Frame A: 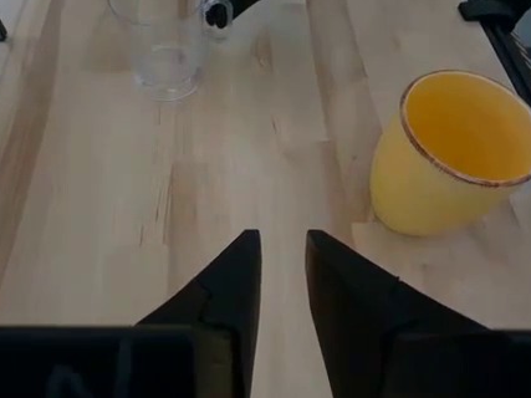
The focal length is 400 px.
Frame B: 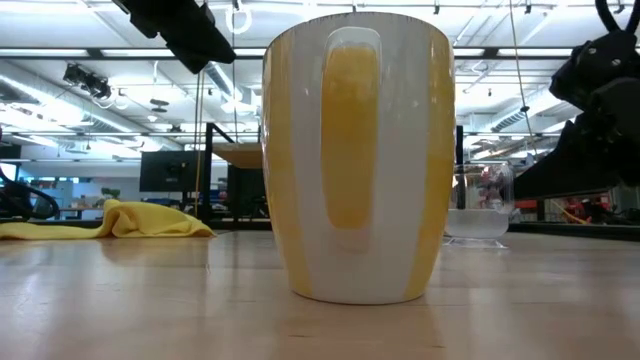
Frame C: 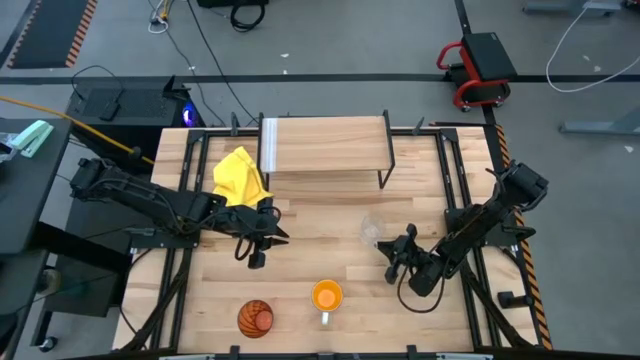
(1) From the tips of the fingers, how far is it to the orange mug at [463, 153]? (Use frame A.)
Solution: about 23.4 centimeters
